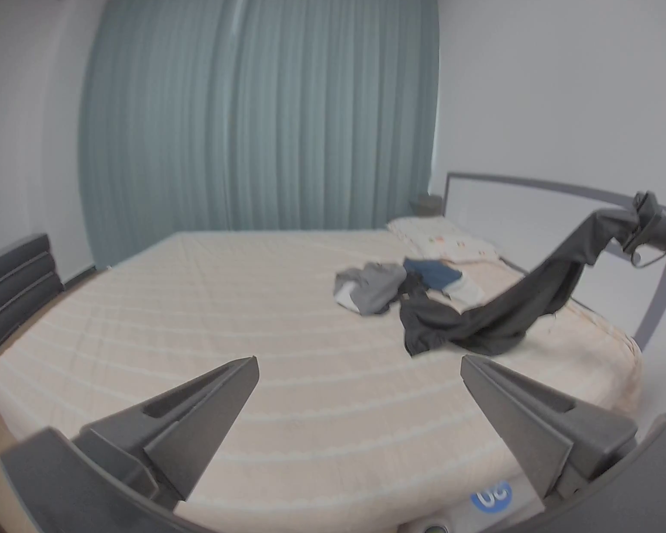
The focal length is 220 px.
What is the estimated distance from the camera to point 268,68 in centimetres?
128.5

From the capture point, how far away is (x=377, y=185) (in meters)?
1.752

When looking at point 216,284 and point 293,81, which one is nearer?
point 216,284

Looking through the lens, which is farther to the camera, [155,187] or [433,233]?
[155,187]

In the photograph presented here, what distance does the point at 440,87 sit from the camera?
4.498ft

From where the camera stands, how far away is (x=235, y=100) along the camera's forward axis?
1.364 m

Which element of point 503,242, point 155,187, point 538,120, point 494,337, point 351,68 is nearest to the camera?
point 494,337

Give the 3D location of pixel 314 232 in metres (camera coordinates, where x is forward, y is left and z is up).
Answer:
(1.492, 0.128, 0.231)

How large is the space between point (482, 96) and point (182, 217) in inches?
93.64

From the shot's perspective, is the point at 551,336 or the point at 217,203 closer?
the point at 551,336

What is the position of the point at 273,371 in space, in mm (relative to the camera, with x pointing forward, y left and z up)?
(447, 128, -222)

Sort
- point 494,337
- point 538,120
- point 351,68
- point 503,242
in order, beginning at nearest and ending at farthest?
point 494,337
point 538,120
point 503,242
point 351,68

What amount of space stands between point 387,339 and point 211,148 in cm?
180.2

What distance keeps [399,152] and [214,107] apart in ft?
5.020

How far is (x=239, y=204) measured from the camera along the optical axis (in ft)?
5.534

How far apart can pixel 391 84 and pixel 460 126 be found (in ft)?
2.194

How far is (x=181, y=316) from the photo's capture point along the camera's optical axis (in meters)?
0.595

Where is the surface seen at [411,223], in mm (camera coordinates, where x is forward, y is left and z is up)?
(1342, -497, 269)

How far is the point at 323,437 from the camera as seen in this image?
31.7cm

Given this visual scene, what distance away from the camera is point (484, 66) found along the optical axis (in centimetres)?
85.4

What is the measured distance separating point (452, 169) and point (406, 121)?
0.582m

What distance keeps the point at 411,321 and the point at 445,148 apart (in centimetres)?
154.2

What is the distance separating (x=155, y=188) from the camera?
154.4 cm
